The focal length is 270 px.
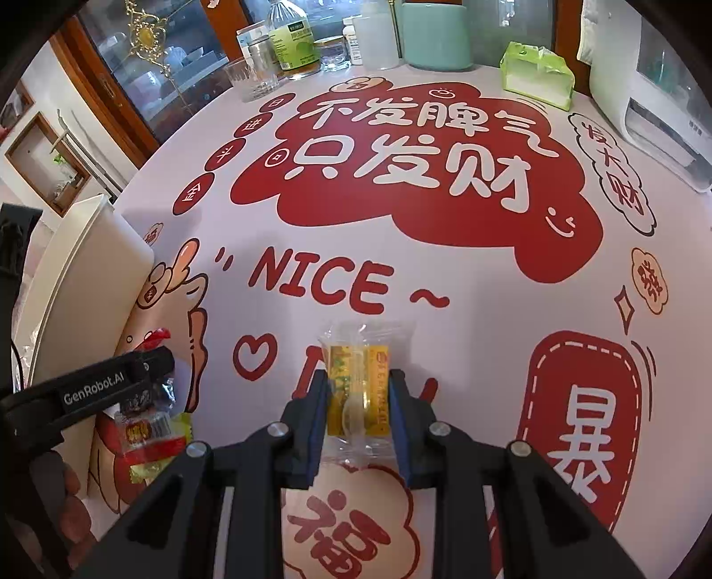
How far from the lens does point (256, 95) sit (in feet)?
1.097

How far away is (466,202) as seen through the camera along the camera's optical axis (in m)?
0.161

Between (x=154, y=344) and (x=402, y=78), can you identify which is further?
(x=402, y=78)

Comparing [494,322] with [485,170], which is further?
[485,170]

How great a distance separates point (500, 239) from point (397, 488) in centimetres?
14.8

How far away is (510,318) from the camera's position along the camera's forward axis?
0.126m

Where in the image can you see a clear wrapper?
[358, 379]

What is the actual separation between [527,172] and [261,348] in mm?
230

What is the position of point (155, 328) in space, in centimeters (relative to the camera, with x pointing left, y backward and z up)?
(15.9, -17.1, -1.7)

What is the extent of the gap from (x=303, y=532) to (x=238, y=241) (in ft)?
0.635

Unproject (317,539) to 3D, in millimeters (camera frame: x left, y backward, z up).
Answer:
(20, -98, -116)

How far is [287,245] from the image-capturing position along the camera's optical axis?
6.82 inches

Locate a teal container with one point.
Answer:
(434, 33)

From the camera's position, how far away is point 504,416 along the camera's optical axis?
0.354ft

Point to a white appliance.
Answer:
(658,89)

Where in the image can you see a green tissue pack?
[536,75]

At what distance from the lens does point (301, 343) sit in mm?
143

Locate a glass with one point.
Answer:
(251,77)

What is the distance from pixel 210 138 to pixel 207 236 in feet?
0.761

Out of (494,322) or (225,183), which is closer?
(494,322)

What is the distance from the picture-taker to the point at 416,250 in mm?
153

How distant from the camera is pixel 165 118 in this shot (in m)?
0.670
